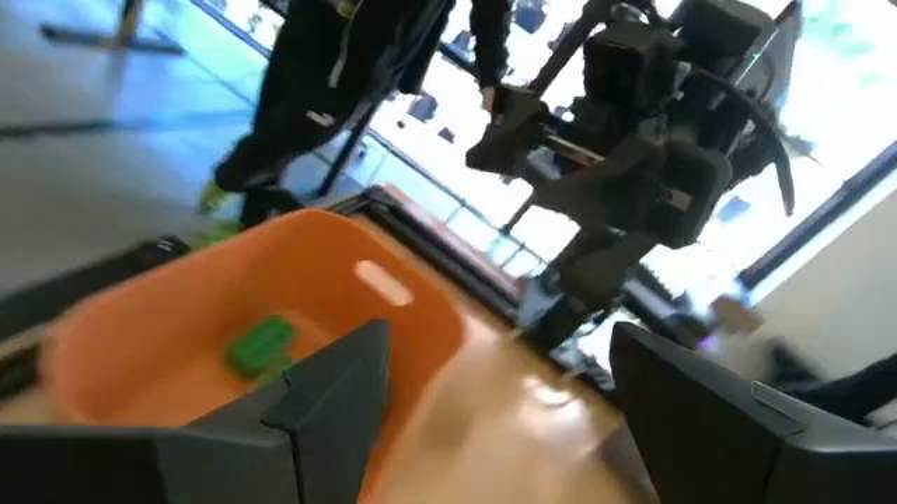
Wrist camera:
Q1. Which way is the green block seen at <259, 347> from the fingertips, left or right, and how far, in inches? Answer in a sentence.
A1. Seen from the wrist camera, the green block seen at <259, 347> is offset from the fingertips by 6.6 in to the left.

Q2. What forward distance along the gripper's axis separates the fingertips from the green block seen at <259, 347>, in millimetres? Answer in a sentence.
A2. For the fingertips to be even with the green block seen at <259, 347>, the arm must advance 222 mm.

